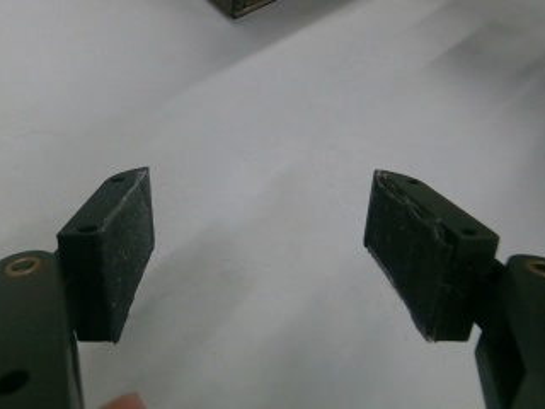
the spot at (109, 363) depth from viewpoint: 111 millimeters
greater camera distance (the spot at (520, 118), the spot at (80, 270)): The spot at (520, 118)
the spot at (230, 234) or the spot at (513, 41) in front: The spot at (230, 234)
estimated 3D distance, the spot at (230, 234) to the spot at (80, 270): 73 millimeters
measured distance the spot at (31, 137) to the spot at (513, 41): 264 millimeters
